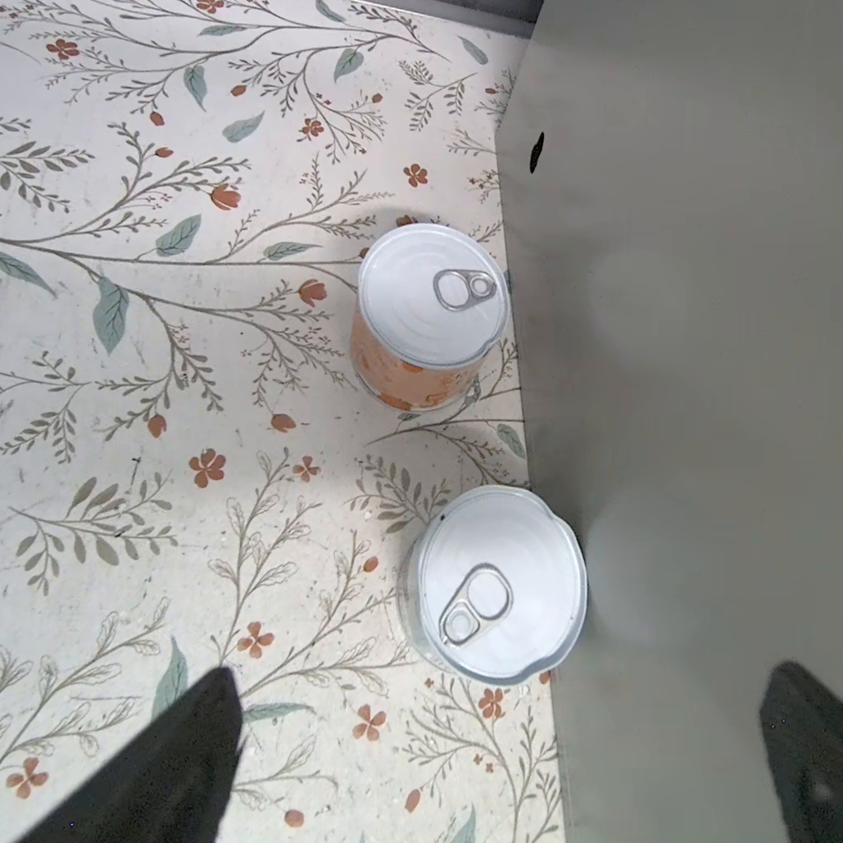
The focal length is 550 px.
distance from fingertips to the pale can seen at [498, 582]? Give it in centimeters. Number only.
14.0
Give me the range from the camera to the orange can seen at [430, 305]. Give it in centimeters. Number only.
26.9
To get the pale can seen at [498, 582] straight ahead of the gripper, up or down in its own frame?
down
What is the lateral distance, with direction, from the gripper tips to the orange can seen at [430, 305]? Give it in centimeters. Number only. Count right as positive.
-3.2
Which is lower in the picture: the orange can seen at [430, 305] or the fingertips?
the fingertips
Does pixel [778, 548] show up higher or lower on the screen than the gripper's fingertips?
higher
